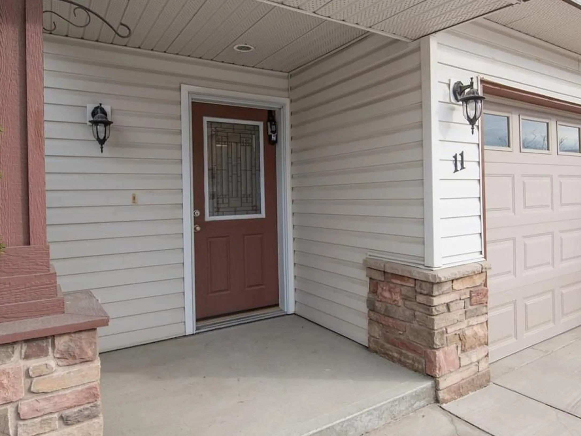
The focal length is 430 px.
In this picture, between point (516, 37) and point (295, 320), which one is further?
point (295, 320)

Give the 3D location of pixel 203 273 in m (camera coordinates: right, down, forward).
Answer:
(-0.76, 0.49, 4.01)

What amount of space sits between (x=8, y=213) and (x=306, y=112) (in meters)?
2.76

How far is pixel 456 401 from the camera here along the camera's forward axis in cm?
287

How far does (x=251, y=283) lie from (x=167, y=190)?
120cm

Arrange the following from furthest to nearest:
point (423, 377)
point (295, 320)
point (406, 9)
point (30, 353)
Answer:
point (295, 320) > point (423, 377) > point (406, 9) > point (30, 353)

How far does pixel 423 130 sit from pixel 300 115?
1539 mm

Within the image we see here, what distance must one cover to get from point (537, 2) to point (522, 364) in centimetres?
274

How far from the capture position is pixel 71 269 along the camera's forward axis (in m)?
3.43

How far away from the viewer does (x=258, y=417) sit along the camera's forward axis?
97.1 inches

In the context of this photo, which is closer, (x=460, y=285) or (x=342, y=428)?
(x=342, y=428)

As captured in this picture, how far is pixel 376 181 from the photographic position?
3.25m

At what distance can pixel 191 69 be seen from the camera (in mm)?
3759

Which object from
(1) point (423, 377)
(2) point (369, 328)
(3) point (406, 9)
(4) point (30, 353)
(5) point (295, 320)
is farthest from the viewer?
(5) point (295, 320)

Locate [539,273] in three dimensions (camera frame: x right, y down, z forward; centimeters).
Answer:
(231, 51, 381)

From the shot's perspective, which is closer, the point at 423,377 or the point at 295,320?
the point at 423,377

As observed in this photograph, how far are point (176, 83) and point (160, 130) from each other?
43 cm

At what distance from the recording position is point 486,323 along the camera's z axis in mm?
3091

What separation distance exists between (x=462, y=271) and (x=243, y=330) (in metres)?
1.98

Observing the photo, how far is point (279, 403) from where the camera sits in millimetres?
2606

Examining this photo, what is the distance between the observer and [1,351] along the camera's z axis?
5.36 ft

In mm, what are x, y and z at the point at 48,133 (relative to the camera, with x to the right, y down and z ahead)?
(-1753, -627, 3315)

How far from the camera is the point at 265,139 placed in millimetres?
4267
